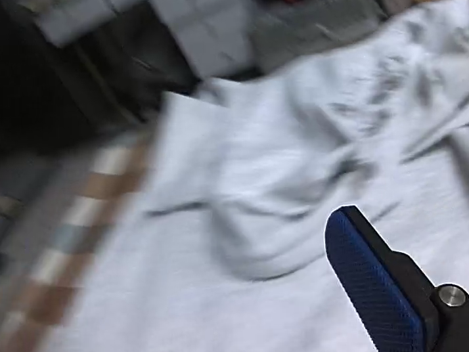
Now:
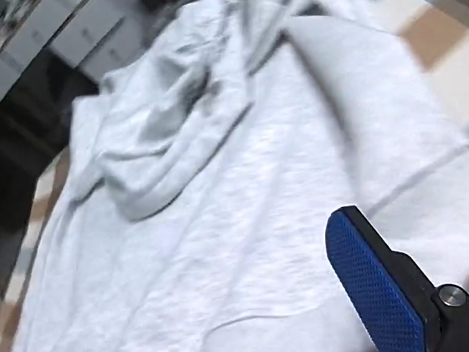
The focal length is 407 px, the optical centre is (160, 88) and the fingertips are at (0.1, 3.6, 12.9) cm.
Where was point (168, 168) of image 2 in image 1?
[300, 241]
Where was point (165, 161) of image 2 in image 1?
[297, 232]
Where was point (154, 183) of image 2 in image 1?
[280, 252]
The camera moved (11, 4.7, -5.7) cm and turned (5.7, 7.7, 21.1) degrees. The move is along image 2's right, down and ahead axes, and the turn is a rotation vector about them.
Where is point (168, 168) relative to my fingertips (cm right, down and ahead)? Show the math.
Match in image 1: (300, 241)
Lens distortion: too large to triangulate
Depth ≈ 39.2 cm
Right of the camera = (x − centre x) × depth / focal length = (168 − 160) × 39.2 / 407 = 0.8 cm
Down from the camera = (y − centre y) × depth / focal length = (168 − 88) × 39.2 / 407 = 7.7 cm
From the fingertips = (right, down, depth) − fingertips = (0.8, 7.7, 39.2) − (0.1, 3.6, 12.9) = (0.7, 4.1, 26.3) cm
Would closing now pinch that exact spot? no
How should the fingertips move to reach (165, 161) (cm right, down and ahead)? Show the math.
Match in image 1: (297, 232)
Lens distortion: too large to triangulate
Depth ≈ 39.5 cm
Right of the camera = (x − centre x) × depth / focal length = (165 − 160) × 39.5 / 407 = 0.5 cm
Down from the camera = (y − centre y) × depth / focal length = (161 − 88) × 39.5 / 407 = 7.1 cm
From the fingertips = (right, down, depth) − fingertips = (0.5, 7.1, 39.5) − (0.1, 3.6, 12.9) = (0.4, 3.5, 26.6) cm
Would closing now pinch that exact spot? no
